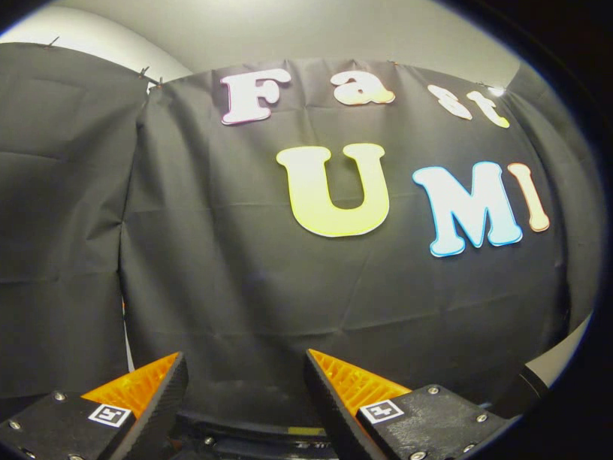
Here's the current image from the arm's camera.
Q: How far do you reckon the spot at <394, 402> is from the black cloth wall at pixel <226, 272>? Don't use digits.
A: fifty-eight centimetres
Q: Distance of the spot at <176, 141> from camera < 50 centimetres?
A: no
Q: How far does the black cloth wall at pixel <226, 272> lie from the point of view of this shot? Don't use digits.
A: sixty centimetres
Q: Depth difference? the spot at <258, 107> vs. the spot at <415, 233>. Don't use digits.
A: eleven centimetres
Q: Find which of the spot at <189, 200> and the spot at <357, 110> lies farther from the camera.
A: the spot at <357, 110>
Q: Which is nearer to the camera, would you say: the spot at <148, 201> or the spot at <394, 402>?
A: the spot at <394, 402>
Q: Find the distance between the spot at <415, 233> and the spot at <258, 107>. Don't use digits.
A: seventy centimetres
